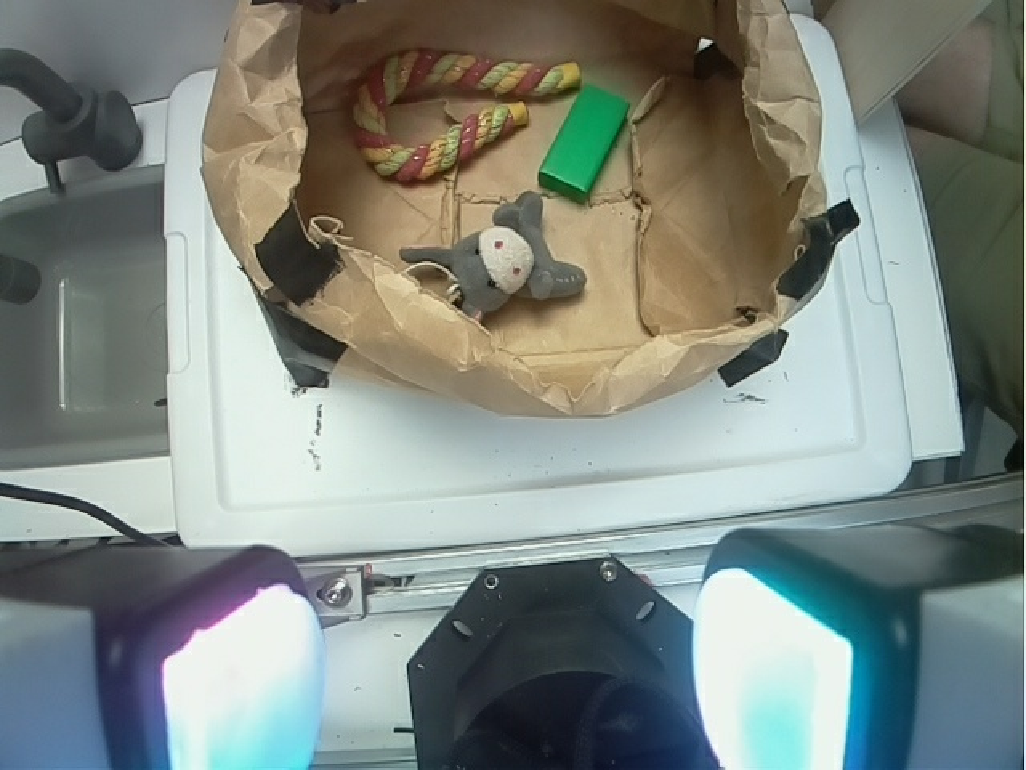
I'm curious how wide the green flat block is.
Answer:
Around 30 millimeters
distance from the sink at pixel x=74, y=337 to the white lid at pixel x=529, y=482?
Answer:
Around 304 millimeters
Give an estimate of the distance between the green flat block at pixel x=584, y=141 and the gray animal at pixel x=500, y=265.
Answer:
Around 96 millimeters
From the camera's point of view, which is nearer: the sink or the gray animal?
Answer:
The gray animal
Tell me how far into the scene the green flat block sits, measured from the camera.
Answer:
Around 285 millimeters
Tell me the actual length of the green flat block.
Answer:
Around 64 millimeters
